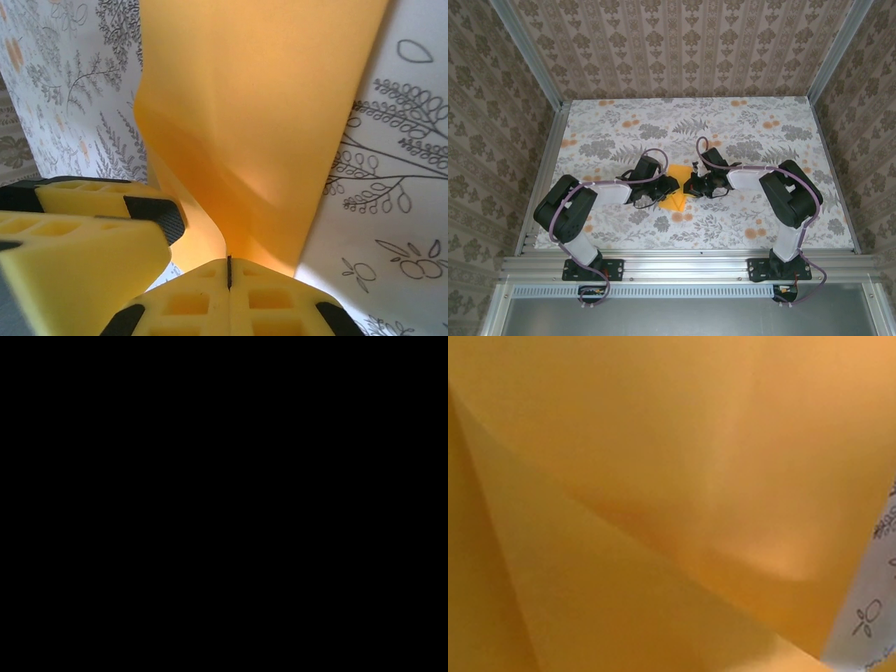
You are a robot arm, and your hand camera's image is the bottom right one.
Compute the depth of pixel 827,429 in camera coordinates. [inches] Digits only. 4.6
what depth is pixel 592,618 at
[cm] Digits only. 9.3
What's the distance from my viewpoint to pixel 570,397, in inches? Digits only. 3.3
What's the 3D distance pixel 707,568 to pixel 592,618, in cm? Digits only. 2.4
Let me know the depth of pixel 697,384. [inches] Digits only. 3.8
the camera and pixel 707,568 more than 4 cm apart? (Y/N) Y
